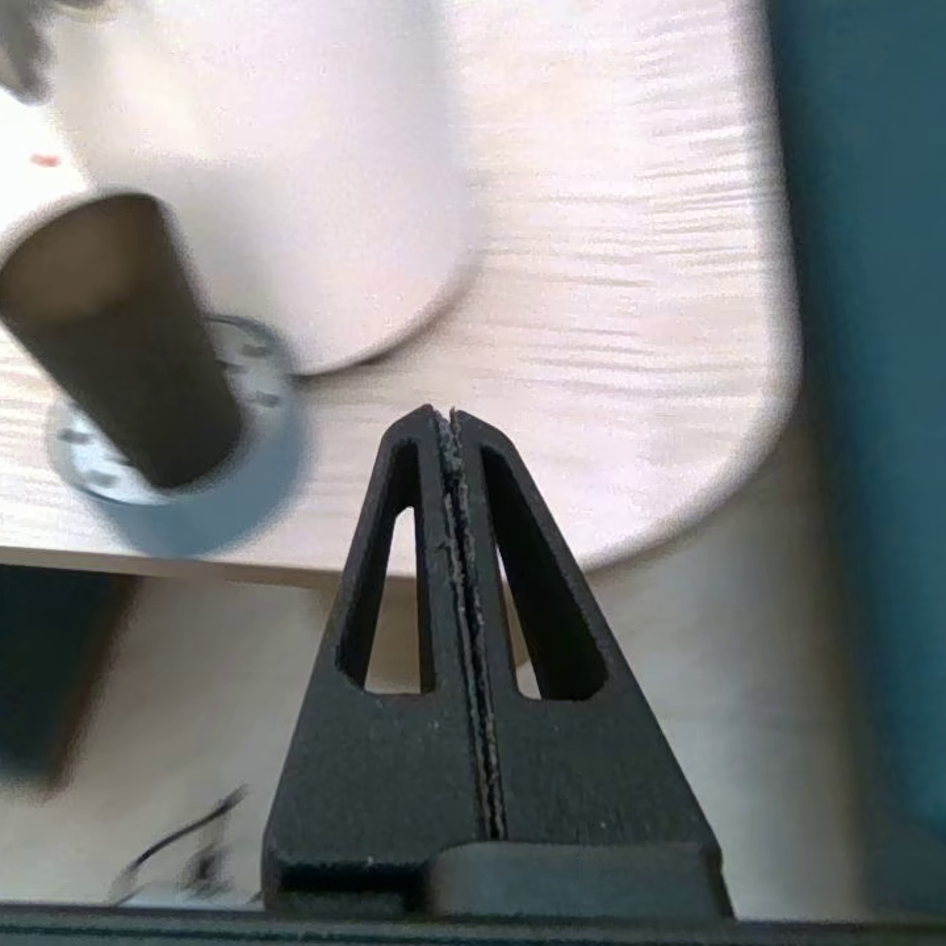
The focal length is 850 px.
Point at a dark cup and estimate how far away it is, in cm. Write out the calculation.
Position in the image: (90, 293)
Edges: (62, 213), (164, 488)
Size in the image = √((164 - 62)² + (488 - 213)²) = 293 px
Physical size ≈ 12.2 cm
Distance from the camera = focal length · physical size / size in the image = 850 · 12.2 / 293 = 35.4 cm
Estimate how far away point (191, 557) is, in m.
0.41
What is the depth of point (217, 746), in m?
1.15
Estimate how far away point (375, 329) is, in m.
0.45
